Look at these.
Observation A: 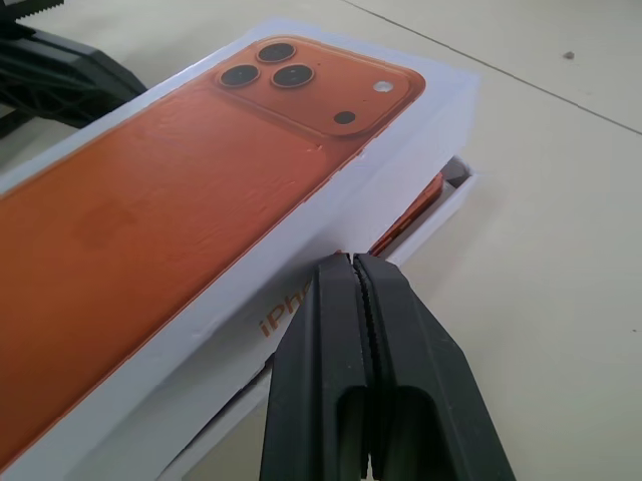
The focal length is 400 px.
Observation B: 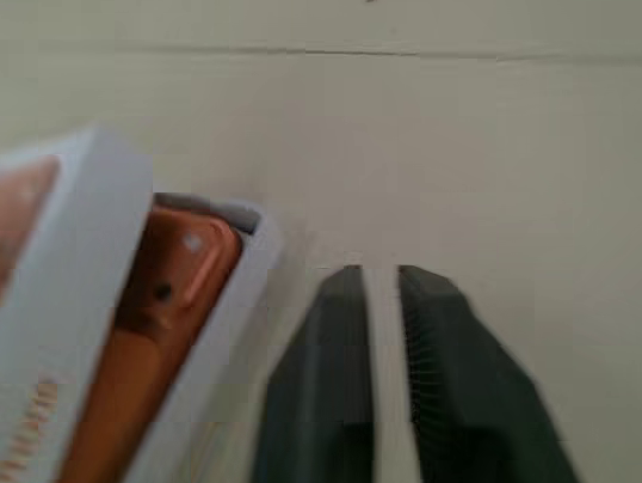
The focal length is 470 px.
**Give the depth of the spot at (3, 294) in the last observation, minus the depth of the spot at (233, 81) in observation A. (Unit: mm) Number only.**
-33

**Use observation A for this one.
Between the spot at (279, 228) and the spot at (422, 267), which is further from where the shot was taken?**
spot at (422, 267)

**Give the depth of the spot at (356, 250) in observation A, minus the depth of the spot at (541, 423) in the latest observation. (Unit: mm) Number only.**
52

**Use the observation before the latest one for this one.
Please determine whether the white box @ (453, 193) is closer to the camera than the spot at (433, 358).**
No

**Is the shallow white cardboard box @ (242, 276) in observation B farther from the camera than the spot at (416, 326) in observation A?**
Yes

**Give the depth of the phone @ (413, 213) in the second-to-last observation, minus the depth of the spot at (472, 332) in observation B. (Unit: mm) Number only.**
63

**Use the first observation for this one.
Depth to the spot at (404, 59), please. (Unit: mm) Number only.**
134

